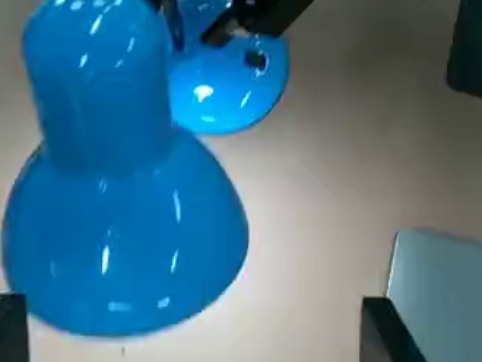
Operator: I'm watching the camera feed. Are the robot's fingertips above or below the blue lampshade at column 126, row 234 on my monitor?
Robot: below
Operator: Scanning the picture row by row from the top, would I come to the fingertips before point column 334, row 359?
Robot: yes
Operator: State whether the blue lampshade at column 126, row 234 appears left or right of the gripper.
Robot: left
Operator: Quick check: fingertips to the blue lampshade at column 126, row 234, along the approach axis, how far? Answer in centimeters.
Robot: 5.9
